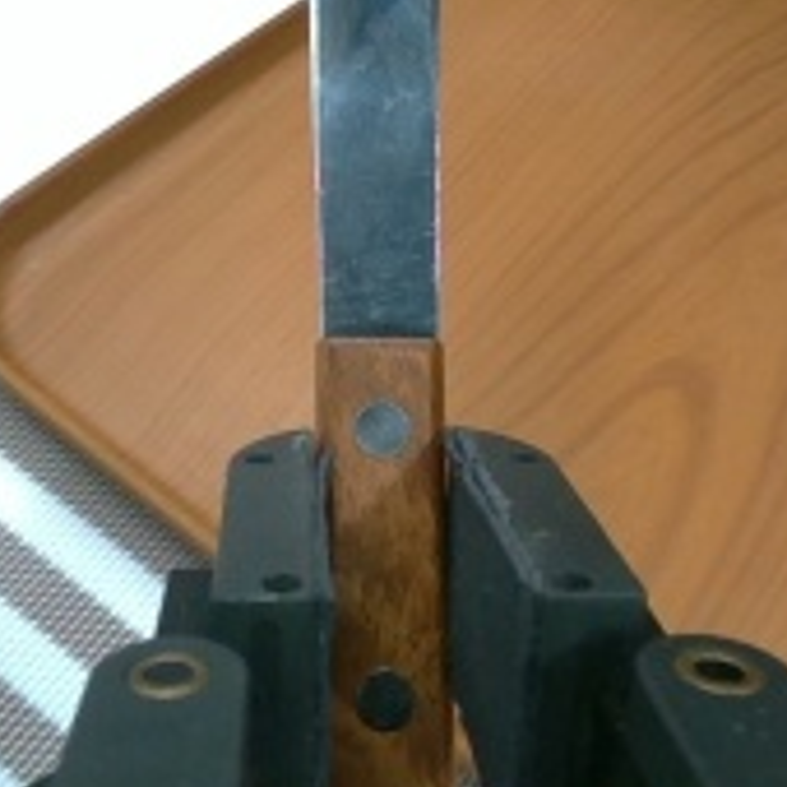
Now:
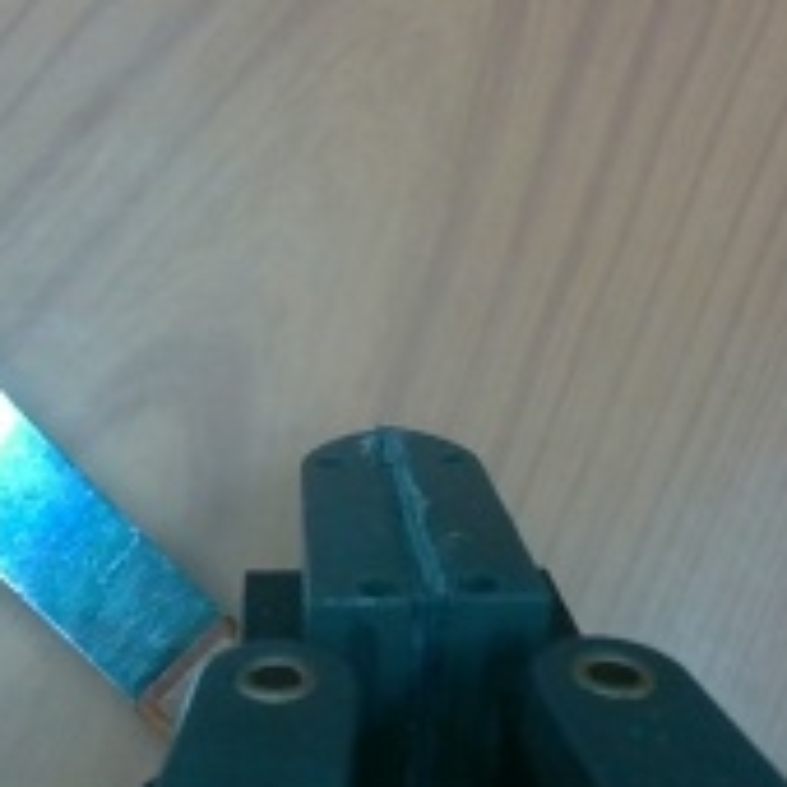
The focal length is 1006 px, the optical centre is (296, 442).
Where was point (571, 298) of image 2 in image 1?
out of view
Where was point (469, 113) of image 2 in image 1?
out of view
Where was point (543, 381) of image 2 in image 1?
out of view
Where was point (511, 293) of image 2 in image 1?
out of view
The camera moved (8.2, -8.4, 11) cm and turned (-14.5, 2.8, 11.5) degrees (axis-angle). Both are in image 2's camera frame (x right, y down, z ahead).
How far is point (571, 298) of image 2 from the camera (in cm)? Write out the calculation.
Match in image 1: out of view, so can't triangulate
Estimated depth: about 12.7 cm
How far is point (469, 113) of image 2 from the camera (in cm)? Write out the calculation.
Match in image 1: out of view, so can't triangulate
Estimated depth: about 13.5 cm
